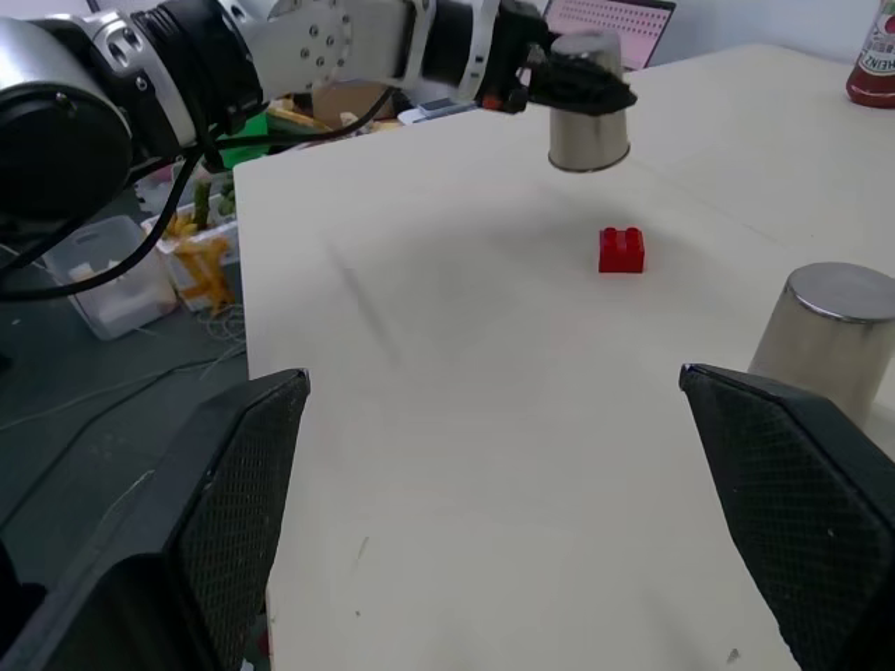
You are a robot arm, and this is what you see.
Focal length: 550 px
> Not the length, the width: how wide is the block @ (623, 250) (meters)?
Roughly 0.030 m
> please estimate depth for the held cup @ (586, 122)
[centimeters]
Roughly 37.8 cm
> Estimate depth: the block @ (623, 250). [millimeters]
Roughly 380 mm
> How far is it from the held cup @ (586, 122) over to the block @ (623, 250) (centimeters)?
Roughly 9.2 cm
